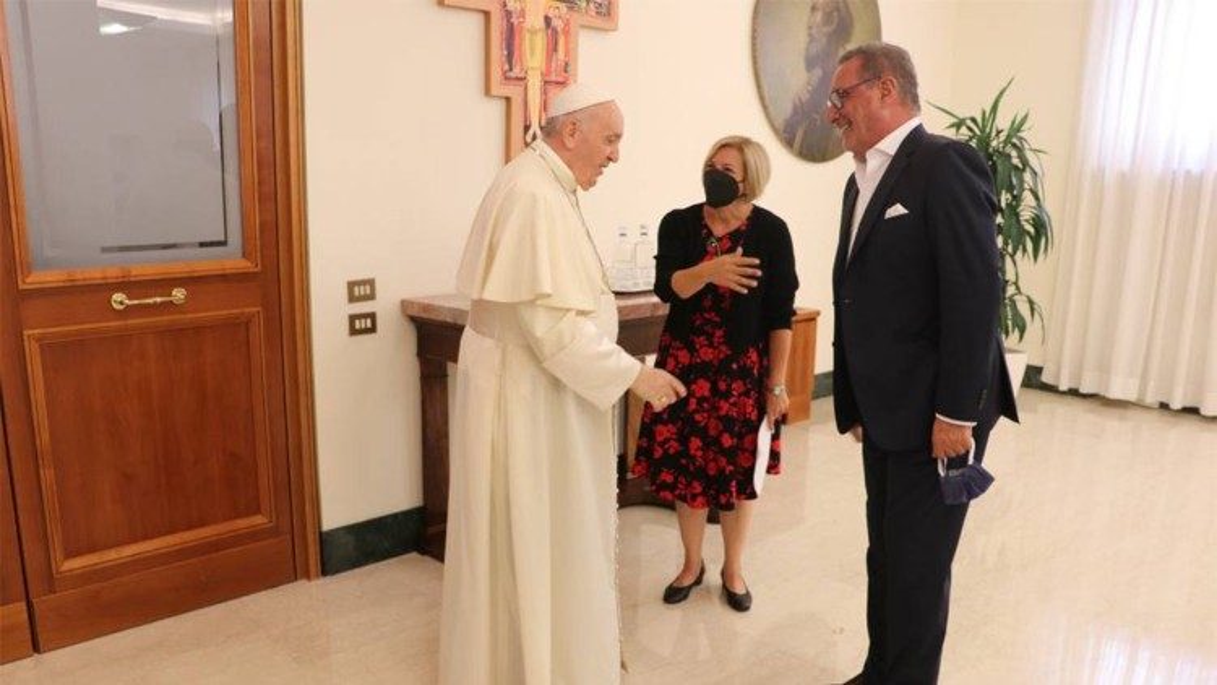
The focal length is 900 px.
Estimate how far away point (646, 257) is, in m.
3.758
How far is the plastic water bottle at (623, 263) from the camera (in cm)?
341.4
